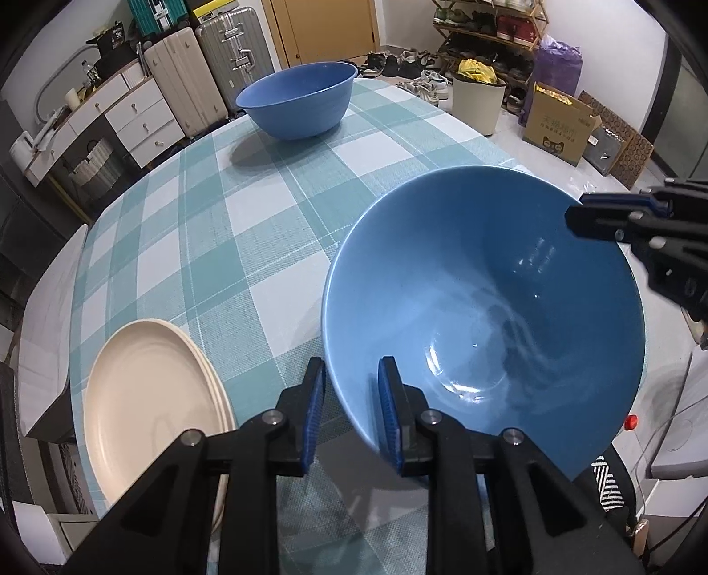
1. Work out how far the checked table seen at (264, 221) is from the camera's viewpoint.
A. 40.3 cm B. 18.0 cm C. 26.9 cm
C
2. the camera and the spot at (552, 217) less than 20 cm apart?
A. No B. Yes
B
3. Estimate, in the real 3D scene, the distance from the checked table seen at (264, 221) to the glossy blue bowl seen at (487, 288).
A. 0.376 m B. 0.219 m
B
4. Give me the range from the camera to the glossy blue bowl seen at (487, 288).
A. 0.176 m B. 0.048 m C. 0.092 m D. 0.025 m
A
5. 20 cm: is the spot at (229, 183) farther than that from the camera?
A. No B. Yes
B
